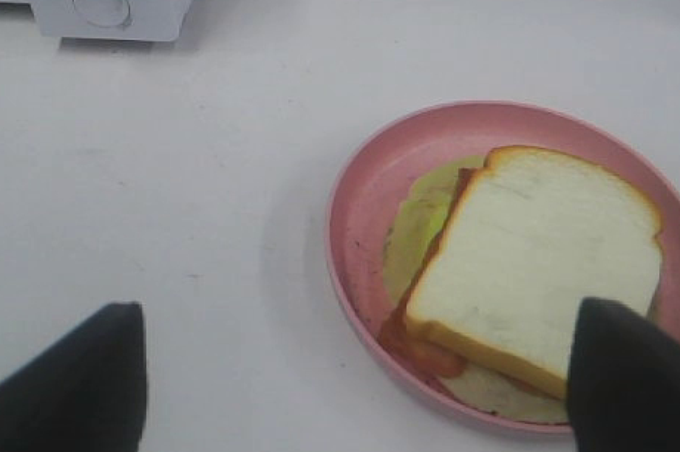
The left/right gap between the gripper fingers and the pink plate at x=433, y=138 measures 5.4 centimeters to the right.
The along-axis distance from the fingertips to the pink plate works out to 33.3 centimeters.
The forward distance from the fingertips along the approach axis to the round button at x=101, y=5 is 39.3 centimeters.
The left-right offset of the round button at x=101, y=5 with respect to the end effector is 16.0 centimeters to the left.
